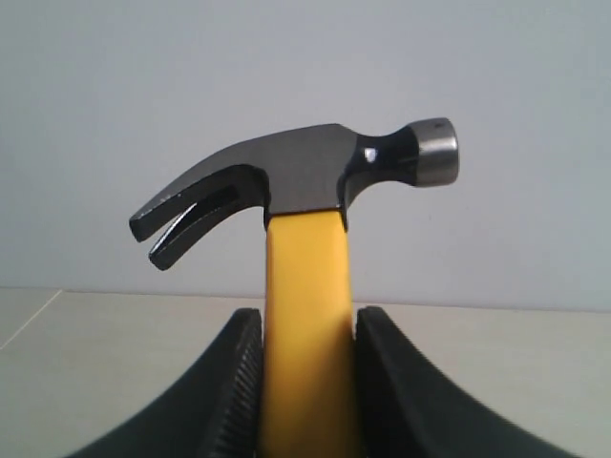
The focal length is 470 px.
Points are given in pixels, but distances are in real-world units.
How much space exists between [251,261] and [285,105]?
0.837 feet

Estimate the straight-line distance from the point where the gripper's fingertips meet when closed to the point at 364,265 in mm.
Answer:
449

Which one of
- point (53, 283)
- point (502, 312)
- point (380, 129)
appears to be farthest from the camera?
point (53, 283)

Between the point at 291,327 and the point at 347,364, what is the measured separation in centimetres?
1.4

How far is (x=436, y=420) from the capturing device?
6.9cm

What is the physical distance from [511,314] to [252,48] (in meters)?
0.388

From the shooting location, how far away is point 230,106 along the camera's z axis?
0.477 meters

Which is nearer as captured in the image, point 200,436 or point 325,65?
point 200,436

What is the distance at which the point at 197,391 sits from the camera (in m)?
0.079

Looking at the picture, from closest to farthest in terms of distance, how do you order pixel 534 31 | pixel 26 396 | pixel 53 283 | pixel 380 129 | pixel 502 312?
pixel 534 31 < pixel 380 129 < pixel 502 312 < pixel 26 396 < pixel 53 283

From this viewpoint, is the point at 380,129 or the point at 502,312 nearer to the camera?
the point at 380,129

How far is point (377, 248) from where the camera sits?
1.758 ft

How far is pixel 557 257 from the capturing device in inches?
18.04

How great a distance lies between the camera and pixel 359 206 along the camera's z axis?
50.4 cm

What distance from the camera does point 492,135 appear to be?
15.76 inches

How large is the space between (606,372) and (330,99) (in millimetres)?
352

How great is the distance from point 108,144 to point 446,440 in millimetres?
595

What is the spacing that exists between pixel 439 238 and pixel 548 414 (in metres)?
0.184

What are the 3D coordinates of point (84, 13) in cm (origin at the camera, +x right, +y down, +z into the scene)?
(-21.5, -19.4, 46.6)

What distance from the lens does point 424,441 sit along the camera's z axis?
0.208 feet

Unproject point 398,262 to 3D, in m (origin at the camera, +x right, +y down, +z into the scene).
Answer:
(0.108, 0.059, 0.538)

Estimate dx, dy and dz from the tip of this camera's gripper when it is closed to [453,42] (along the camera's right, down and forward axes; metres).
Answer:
(0.113, -0.163, 0.242)

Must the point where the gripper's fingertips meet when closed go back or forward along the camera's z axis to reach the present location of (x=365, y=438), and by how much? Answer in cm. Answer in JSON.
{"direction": "back", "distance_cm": 2.1}

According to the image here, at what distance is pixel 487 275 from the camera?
0.503 meters

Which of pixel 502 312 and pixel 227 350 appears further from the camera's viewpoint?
pixel 502 312

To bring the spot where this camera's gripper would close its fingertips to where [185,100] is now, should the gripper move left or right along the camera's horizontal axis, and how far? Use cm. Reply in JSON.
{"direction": "left", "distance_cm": 12.6}

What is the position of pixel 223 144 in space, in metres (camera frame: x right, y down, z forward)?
(-0.088, -0.073, 0.515)
